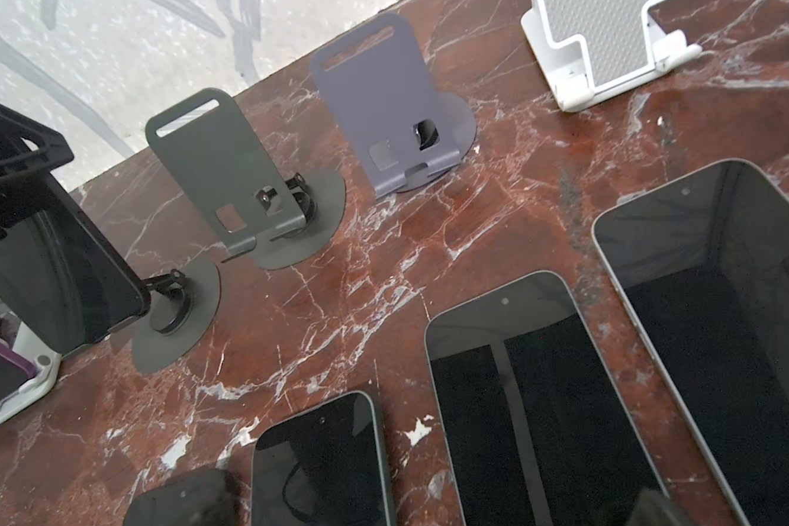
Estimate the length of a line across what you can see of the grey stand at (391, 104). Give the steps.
Real size ≈ 5.7 cm
Edges: (343, 132), (433, 82)
Size in the image = √((433 − 343)² + (132 − 82)²) = 103 px
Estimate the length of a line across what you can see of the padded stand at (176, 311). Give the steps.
Real size ≈ 8.5 cm
Edges: (159, 370), (192, 260)
Size in the image = √((192 − 159)² + (370 − 260)²) = 115 px
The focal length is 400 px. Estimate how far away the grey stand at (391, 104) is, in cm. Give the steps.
Depth = focal length × real size / size in the image = 400 × 5.7 / 103 = 22.1 cm
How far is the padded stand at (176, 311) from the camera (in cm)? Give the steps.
Depth = focal length × real size / size in the image = 400 × 8.5 / 115 = 29.6 cm
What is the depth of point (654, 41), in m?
0.224
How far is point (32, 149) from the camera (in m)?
0.216
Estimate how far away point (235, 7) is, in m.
0.424
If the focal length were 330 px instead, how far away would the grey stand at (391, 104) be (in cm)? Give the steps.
Depth = focal length × real size / size in the image = 330 × 5.7 / 103 = 18.3 cm
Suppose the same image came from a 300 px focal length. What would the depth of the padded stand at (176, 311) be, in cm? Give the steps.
Depth = focal length × real size / size in the image = 300 × 8.5 / 115 = 22.2 cm
